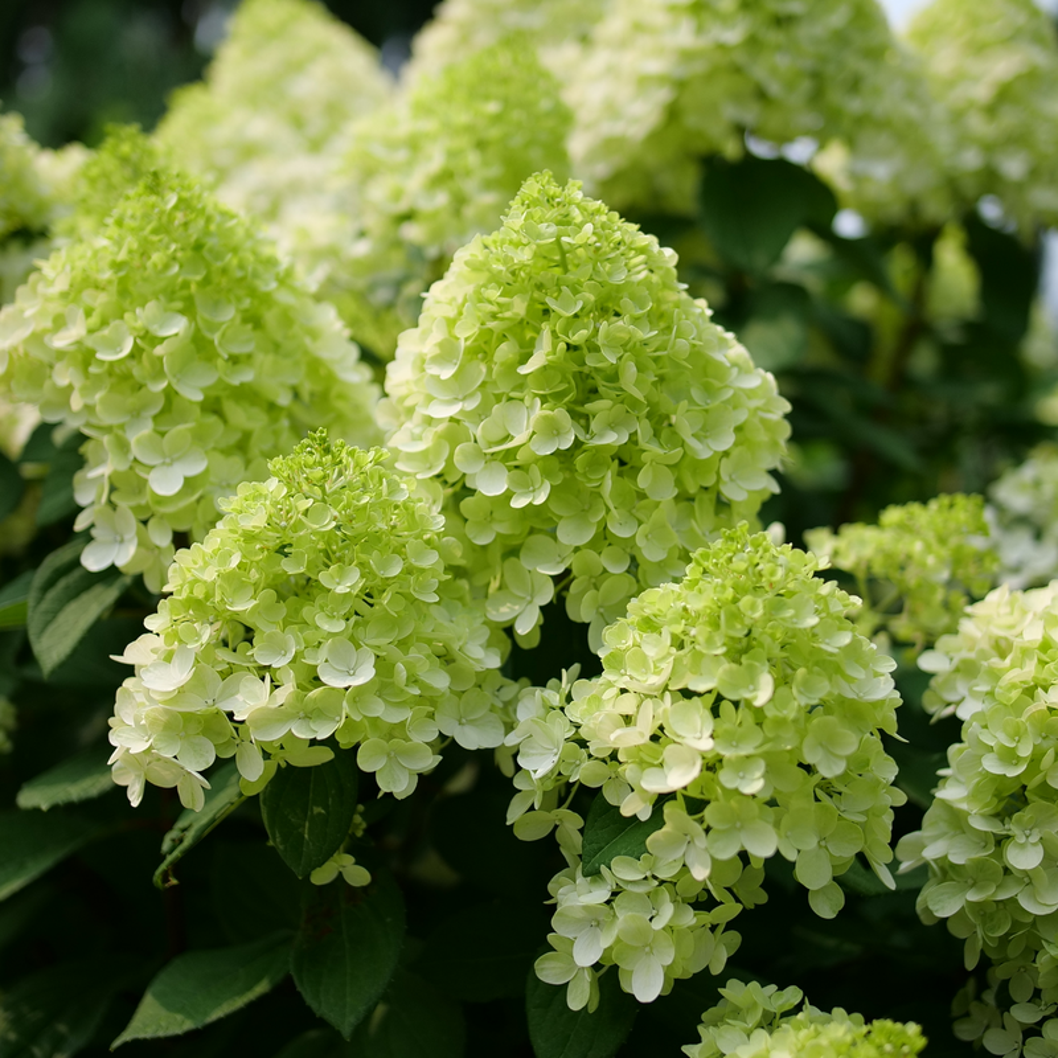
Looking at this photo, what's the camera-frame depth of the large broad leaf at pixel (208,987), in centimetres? 61.4 centimetres
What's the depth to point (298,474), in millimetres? 573 millimetres
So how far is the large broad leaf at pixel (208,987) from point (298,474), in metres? 0.212 metres
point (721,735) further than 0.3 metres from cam yes
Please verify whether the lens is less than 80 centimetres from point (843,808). yes
